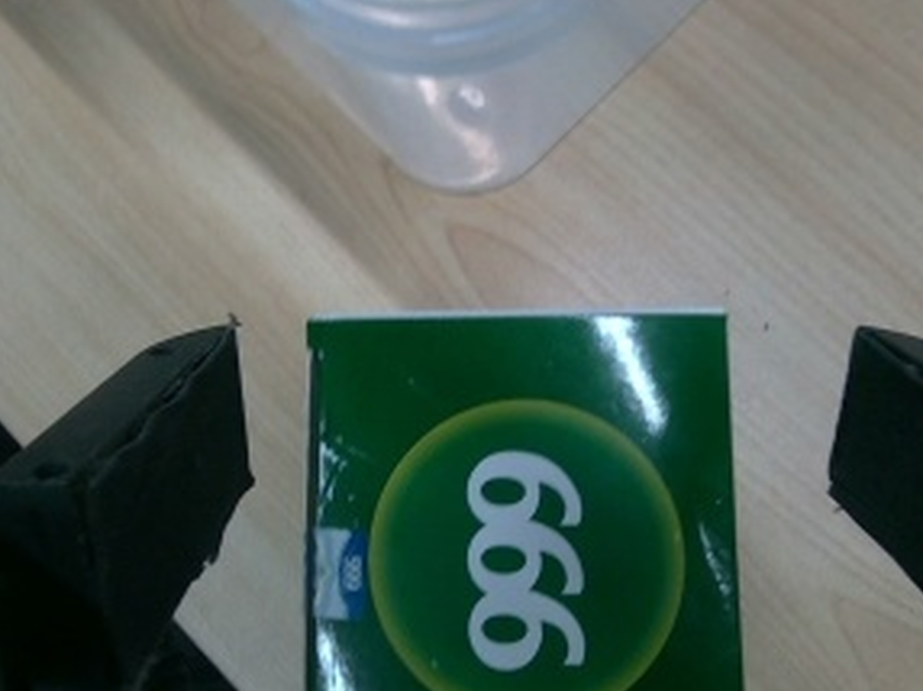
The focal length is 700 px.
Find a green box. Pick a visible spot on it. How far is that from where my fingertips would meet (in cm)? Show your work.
Where the fingertips would meet: at (532, 353), depth ≈ 11.2 cm
Green box: at (521, 569), depth ≈ 11.7 cm
Ahead = object depth - fingertip depth = 11.7 - 11.2 = 0.5 cm
Right of the fingertips ≈ -0.1 cm
Down from the fingertips ≈ 3.7 cm
Distance = √(ahead² + right² + down²) = √(0.5² + (-0.1)² + 3.7²) = 3.7 cm
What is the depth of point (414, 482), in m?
0.120
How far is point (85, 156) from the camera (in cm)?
21.2
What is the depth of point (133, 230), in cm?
20.9
